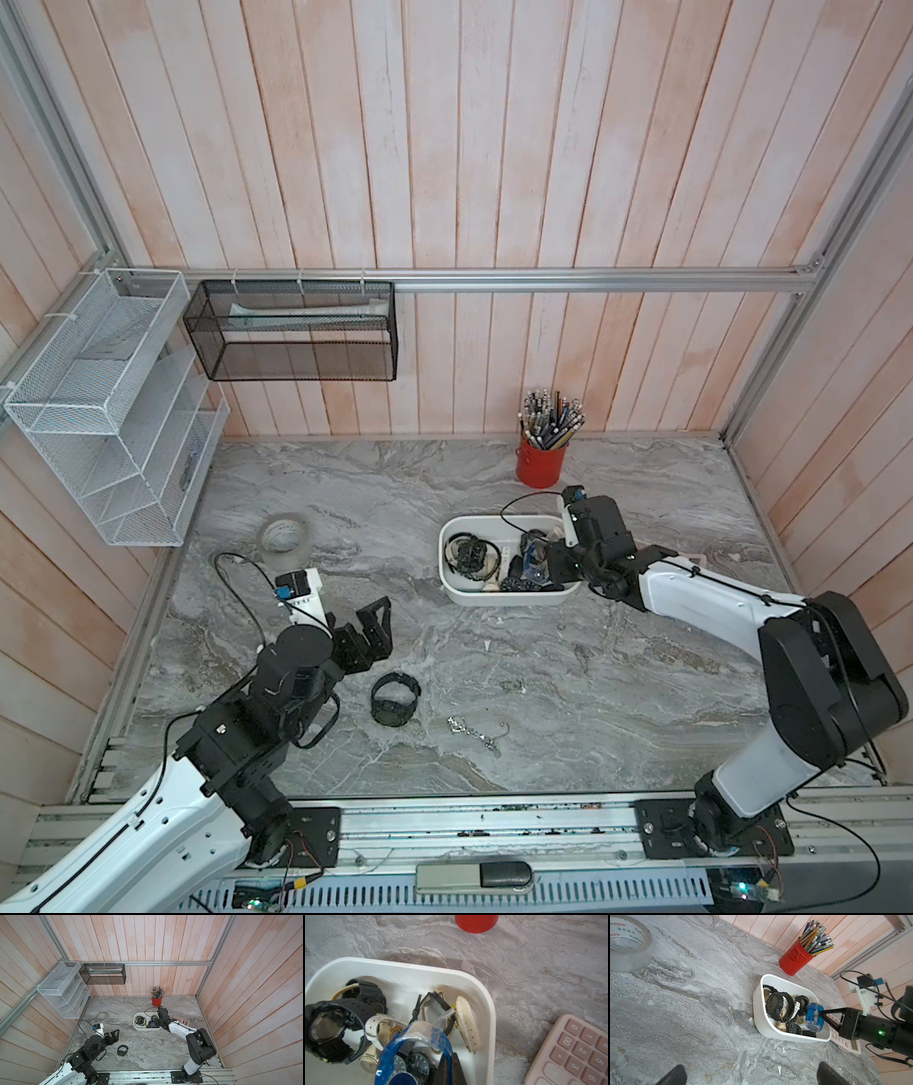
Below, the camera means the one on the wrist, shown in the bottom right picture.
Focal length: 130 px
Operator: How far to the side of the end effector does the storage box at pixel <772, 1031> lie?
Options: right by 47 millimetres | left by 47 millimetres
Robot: right by 47 millimetres
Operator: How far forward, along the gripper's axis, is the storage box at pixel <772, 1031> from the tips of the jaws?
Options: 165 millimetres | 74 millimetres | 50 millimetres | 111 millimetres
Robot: 165 millimetres
